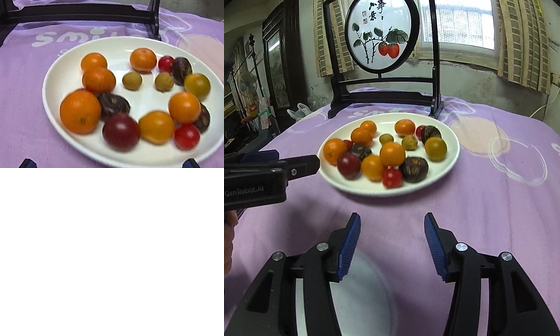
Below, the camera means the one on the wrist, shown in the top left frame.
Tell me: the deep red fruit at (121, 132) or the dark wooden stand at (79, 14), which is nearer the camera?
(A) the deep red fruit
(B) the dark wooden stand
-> (A)
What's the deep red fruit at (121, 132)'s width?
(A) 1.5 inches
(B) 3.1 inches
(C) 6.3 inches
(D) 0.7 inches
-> (A)
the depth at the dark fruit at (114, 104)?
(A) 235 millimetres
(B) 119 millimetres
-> (A)
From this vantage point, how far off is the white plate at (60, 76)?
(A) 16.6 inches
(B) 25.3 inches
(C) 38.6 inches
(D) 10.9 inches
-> (D)
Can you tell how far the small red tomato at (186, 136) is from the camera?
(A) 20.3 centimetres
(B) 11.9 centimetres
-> (A)
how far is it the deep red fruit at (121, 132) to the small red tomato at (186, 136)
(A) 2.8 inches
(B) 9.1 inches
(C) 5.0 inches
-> (A)
